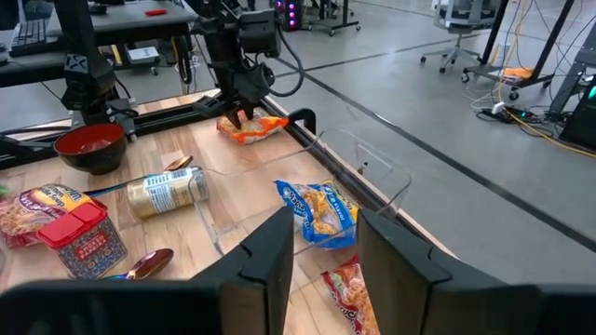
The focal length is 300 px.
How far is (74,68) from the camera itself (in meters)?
0.557

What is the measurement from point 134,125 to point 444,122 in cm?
240.2

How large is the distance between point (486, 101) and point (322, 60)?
1.880 metres

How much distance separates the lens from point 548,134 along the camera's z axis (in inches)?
90.22

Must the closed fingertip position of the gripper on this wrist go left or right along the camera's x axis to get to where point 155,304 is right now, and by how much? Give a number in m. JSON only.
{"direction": "left", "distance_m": 0.027}

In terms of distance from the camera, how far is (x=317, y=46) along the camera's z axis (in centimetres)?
426.8

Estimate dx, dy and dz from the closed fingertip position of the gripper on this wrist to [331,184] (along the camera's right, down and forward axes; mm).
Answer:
(50, 10, 428)

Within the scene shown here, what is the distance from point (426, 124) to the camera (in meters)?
2.449

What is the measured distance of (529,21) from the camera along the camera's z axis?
3491 mm

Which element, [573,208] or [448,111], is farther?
[448,111]

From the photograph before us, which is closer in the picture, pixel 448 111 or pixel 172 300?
pixel 172 300

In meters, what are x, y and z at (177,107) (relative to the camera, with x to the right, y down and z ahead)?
(-0.301, -0.154, 0.754)

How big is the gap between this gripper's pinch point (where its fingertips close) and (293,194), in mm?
322

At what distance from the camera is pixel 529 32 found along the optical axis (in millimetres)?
3513

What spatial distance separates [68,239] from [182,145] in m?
0.331

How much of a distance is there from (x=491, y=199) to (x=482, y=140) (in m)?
0.691

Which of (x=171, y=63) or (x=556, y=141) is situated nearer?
(x=556, y=141)

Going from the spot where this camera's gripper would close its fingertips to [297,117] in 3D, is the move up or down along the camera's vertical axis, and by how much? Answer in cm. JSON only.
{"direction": "up", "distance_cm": 13.4}

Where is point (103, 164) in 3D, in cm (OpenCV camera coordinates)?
(-35.3, -0.8, 54.7)

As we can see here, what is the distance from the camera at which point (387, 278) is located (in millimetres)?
77

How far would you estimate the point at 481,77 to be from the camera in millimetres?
3218

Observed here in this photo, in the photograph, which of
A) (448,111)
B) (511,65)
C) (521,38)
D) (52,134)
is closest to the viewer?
(52,134)

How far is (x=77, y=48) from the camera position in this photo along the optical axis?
1.810ft

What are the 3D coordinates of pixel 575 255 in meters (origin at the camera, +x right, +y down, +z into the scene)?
(1.316, 0.410, 1.420)

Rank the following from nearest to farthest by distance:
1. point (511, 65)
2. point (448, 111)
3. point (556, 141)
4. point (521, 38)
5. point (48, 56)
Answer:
point (48, 56) < point (556, 141) < point (448, 111) < point (511, 65) < point (521, 38)

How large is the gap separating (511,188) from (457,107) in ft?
3.645

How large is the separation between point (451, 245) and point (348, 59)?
9.524 feet
